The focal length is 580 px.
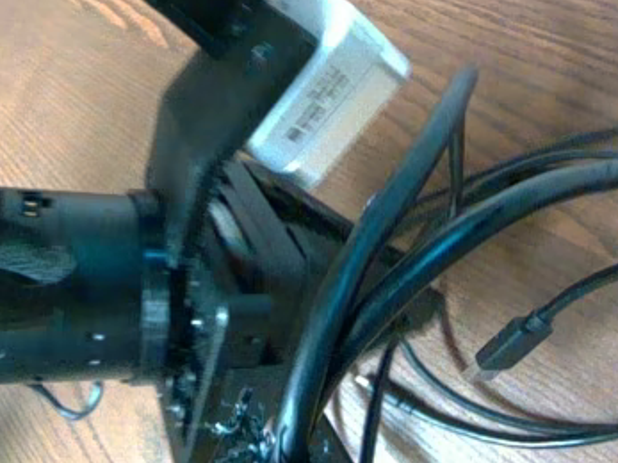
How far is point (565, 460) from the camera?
250mm

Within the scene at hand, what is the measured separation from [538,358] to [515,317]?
0.02 meters

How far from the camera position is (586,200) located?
10.94 inches

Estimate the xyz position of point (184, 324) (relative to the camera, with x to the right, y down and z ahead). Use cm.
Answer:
(-3.4, 2.6, 15.5)

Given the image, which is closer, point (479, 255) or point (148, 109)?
point (479, 255)

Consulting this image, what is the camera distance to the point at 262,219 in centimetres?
17.6

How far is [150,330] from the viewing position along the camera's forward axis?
15.3 centimetres

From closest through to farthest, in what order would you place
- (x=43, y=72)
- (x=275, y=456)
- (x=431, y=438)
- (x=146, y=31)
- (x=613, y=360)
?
(x=275, y=456), (x=613, y=360), (x=431, y=438), (x=146, y=31), (x=43, y=72)

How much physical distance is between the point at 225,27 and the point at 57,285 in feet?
0.25

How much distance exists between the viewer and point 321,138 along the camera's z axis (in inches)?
5.80

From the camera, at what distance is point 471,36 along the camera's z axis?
33.0 centimetres

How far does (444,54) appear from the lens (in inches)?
13.18

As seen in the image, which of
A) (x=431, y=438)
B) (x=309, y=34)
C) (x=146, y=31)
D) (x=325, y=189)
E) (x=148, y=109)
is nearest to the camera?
(x=309, y=34)

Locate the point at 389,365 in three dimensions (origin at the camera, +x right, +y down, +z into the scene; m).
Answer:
(0.040, 0.068, 0.292)

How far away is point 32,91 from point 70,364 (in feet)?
1.45

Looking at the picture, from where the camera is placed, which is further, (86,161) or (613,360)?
(86,161)

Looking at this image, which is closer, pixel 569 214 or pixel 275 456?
pixel 275 456

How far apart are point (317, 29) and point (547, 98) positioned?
20.4cm

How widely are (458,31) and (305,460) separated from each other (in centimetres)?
30.9

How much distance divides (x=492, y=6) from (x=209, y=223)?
24.5cm

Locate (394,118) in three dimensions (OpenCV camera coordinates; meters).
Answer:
(0.048, -0.064, 0.336)

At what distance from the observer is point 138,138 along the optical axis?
1.415ft

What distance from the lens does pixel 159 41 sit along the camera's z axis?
1.485 ft
